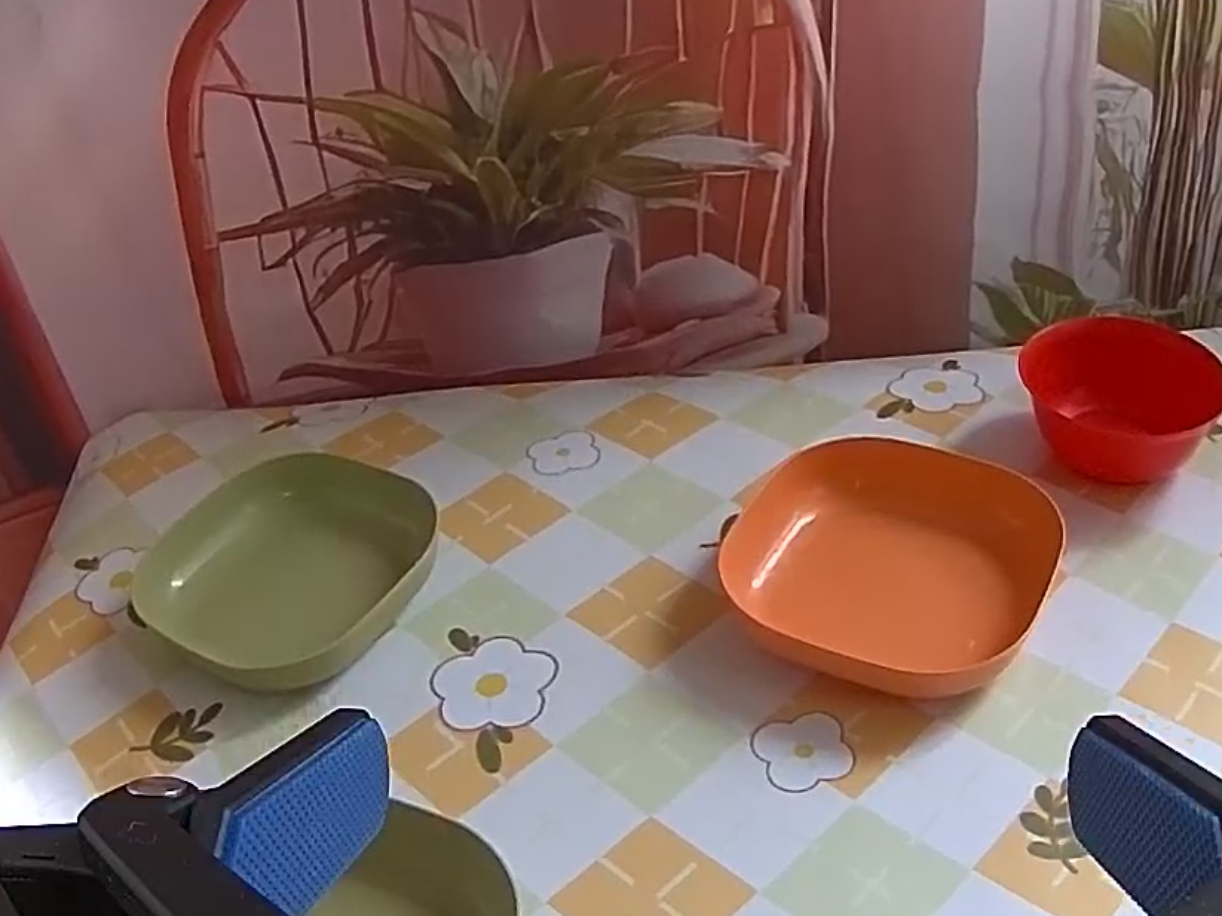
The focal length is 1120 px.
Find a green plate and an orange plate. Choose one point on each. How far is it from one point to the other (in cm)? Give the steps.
Green plate: at (300, 558), depth: about 56.5 cm
Orange plate: at (887, 566), depth: about 54.1 cm
Difference across the image: about 30.6 cm
Depth difference = 56.5 - 54.1 = 2.4 cm
Straight-line distance = sqrt(difference across the image^2 + depth difference^2) = sqrt(30.6^2 + 2.4^2) = 30.7 cm
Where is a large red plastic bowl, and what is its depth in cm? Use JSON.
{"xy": [1126, 398], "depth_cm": 62.9}
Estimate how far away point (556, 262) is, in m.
0.716
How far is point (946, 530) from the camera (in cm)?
55.5
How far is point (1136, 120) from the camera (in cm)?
77.4
